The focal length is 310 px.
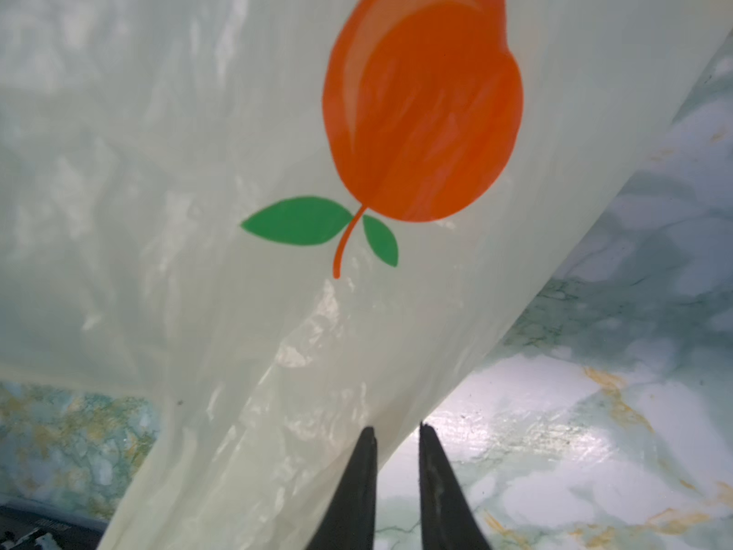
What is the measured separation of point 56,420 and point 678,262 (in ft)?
1.71

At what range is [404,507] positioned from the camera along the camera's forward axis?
0.660 ft

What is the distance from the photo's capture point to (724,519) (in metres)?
0.14

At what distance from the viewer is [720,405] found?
0.14 metres

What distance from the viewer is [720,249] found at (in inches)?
5.49

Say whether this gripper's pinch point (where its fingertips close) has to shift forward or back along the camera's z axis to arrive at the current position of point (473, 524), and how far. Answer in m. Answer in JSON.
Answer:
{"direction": "back", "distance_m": 0.035}

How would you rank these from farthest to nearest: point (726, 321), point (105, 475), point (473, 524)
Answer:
point (105, 475), point (726, 321), point (473, 524)

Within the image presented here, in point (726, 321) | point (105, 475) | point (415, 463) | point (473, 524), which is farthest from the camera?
point (105, 475)

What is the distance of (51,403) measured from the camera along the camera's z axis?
34.2 cm

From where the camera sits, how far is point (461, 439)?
0.19m

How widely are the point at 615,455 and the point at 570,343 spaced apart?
0.06m

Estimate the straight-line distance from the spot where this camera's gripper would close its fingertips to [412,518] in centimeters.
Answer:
14.5

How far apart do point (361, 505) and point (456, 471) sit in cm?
15.3

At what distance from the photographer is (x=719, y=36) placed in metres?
0.14

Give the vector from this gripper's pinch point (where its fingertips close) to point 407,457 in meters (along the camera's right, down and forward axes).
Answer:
(0.019, 0.063, 0.106)

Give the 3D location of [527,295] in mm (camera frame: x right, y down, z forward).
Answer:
(96, 11, 174)

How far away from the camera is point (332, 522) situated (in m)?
0.06

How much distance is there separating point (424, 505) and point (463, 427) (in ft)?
0.42

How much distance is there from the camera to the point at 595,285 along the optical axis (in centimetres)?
16.1

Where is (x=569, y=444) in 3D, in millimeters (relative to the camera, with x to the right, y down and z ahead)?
(115, 90, 165)

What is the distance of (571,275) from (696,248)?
60mm

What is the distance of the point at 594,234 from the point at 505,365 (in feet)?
0.29

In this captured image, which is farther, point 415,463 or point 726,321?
point 415,463

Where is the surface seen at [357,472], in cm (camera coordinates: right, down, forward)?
(-0.2, 4.3, 7.4)

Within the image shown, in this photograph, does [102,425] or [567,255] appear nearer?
[567,255]

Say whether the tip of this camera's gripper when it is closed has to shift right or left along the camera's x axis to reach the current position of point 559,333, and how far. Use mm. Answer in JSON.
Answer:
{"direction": "right", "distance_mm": 103}

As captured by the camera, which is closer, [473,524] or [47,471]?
[473,524]
